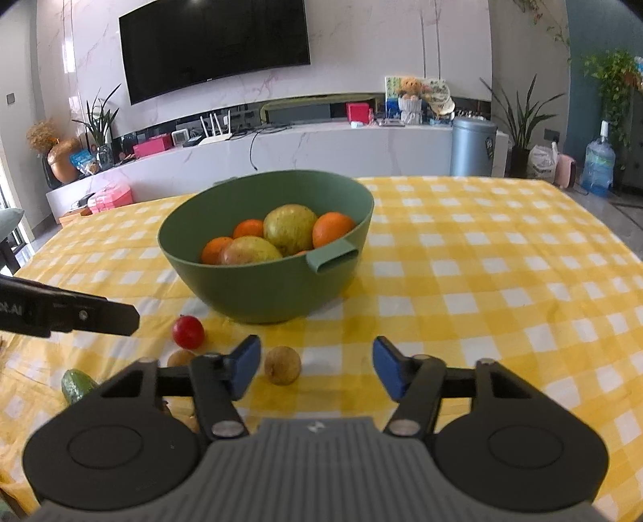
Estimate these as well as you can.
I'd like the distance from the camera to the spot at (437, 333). around 22.9 centimetres
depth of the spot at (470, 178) around 51.5 centimetres
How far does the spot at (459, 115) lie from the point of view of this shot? around 156.5 centimetres
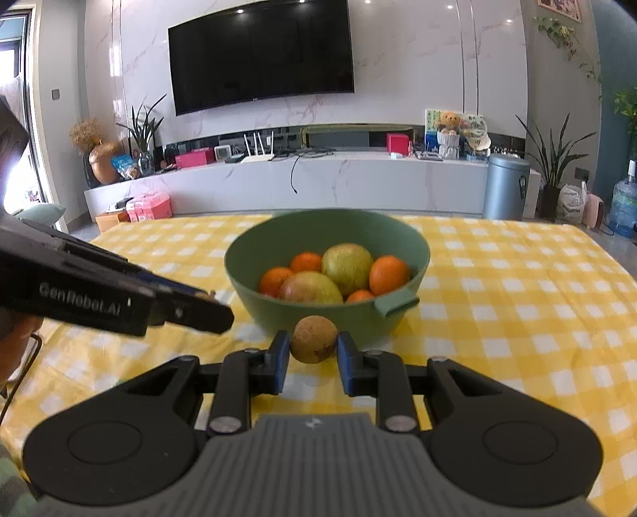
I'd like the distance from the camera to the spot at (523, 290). around 32.2 centimetres
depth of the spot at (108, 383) around 23.5 centimetres
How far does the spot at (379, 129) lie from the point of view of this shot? around 173.6 centimetres
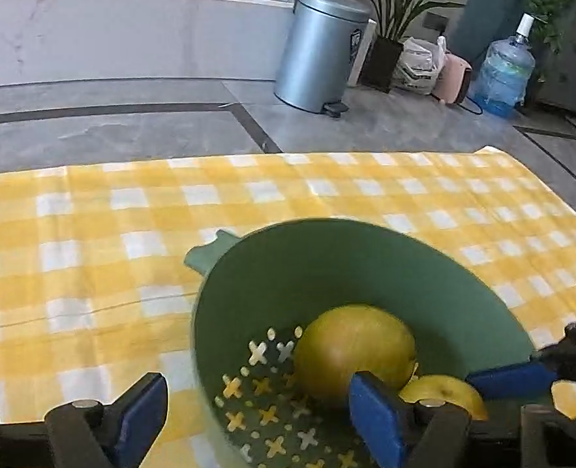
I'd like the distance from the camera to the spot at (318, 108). around 166.9 centimetres
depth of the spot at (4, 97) around 125.5 centimetres
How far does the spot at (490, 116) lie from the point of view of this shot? around 235.5 centimetres
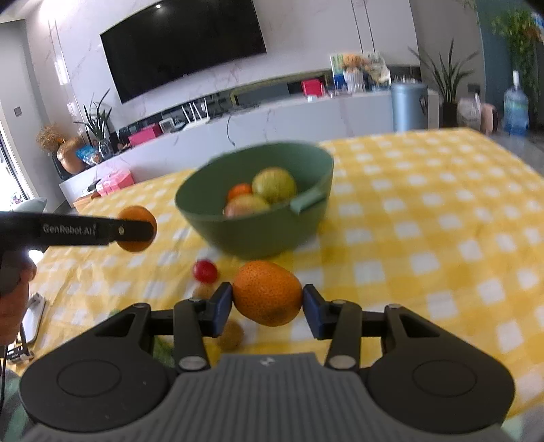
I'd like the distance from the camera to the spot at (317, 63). around 155.8 centimetres
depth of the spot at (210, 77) around 164.2 centimetres
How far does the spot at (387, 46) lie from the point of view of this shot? around 140.1 centimetres
